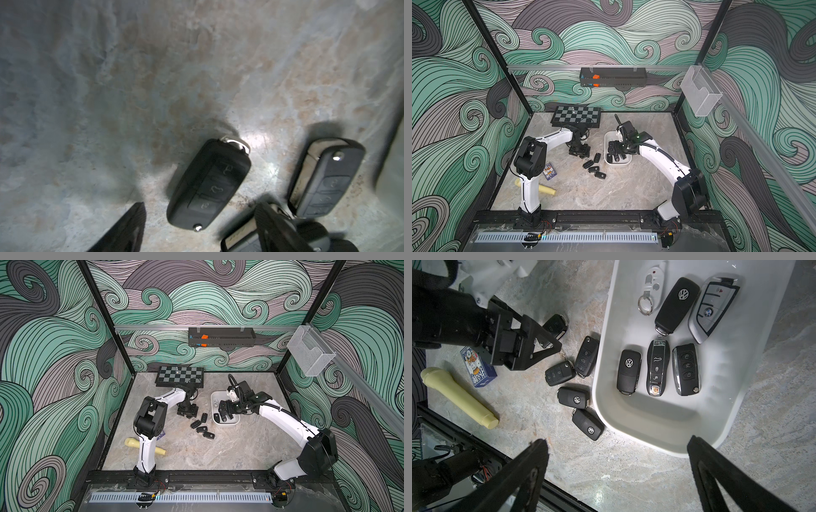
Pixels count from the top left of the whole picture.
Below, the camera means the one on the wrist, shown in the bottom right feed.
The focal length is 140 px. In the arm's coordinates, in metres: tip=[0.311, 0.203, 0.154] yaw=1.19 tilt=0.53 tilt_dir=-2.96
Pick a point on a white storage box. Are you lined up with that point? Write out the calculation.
White storage box: at (663, 441)
Where the gripper would land: (643, 415)
Offset right in the image ≈ 0.032 m
Offset up in the image ≈ -0.020 m
Image right, in the arm's axes = (cos(yaw), sin(yaw)) = (cos(1.19), sin(1.19)) = (0.372, 0.928)
Image up, in the arm's axes = (-sin(yaw), cos(yaw)) = (-0.928, 0.372)
Move = offset right * image right + offset up * image up = 0.032 * (0.372, 0.928) + (-0.020) * (-0.928, 0.372) = (0.030, 0.022) m
Goal = tip + move = (0.311, 0.203) + (0.030, 0.022) = (0.341, 0.225) m
Distance to move = sqrt(0.030^2 + 0.022^2) = 0.037 m
Lined up (within 0.02 m)? 0.037 >= 0.02, so no
